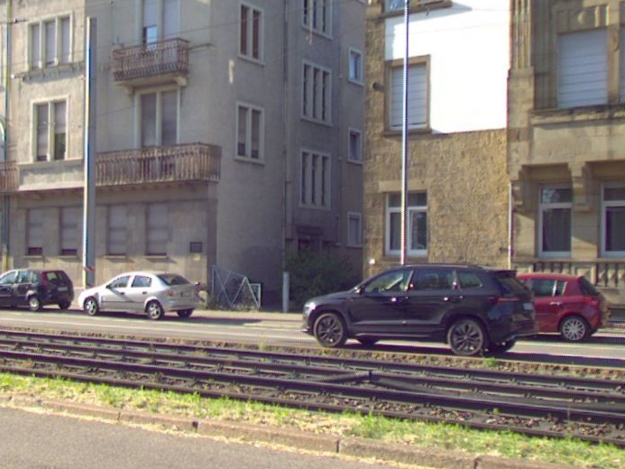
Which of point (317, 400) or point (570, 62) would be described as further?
point (570, 62)

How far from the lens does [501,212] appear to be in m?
26.4

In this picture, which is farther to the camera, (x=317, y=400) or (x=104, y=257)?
(x=104, y=257)

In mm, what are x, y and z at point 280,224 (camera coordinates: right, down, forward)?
(-1360, -409, 35571)

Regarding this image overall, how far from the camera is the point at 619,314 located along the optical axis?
24.6 m

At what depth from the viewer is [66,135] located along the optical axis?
3379 centimetres

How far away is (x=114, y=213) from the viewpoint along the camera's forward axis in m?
33.7

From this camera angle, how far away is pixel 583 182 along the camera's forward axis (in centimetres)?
2454

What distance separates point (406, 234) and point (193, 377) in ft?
53.8

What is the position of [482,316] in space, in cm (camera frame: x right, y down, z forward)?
(281, 135, 1595)

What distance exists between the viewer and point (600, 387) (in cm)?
1268

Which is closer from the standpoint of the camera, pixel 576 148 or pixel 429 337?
pixel 429 337

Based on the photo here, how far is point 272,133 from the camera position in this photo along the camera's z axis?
35.2 meters

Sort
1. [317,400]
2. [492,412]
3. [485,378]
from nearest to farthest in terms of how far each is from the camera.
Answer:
[492,412] → [317,400] → [485,378]

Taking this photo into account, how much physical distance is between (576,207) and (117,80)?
54.4ft

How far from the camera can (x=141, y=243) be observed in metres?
32.9

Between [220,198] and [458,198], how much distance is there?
9.00 meters

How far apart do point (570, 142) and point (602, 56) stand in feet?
7.35

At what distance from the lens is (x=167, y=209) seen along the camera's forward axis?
32.3 meters

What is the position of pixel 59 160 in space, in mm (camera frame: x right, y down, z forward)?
(-9908, -2839, 34347)

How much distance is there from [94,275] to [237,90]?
8641mm

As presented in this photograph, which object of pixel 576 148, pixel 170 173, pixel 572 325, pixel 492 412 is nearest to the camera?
pixel 492 412

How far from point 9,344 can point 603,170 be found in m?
16.0
